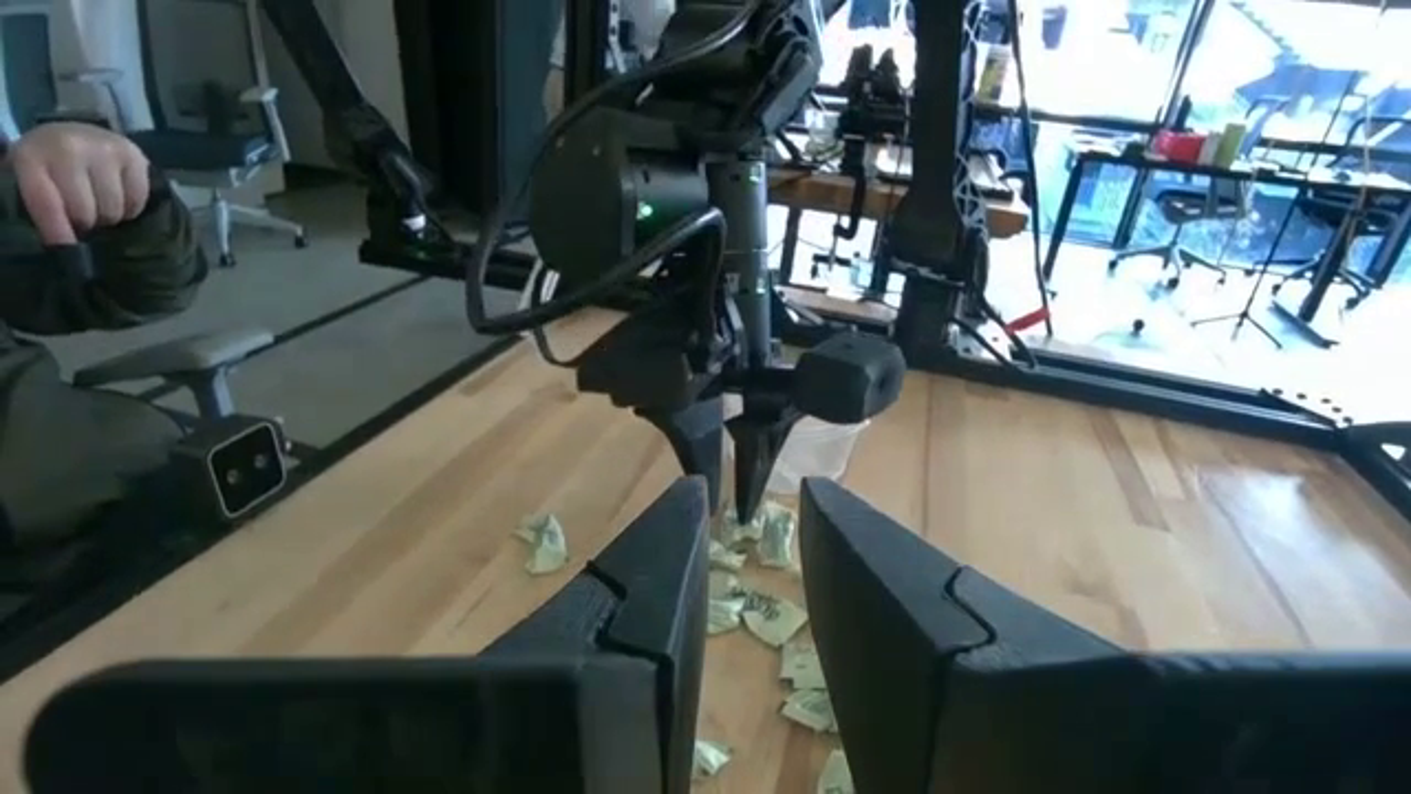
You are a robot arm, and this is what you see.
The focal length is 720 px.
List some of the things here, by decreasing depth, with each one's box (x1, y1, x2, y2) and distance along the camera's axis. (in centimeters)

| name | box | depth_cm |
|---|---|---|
| gray office chair | [1109, 99, 1285, 289] | 352.6 |
| red box | [1153, 130, 1206, 163] | 349.4 |
| gray office chair | [130, 0, 306, 267] | 349.4 |

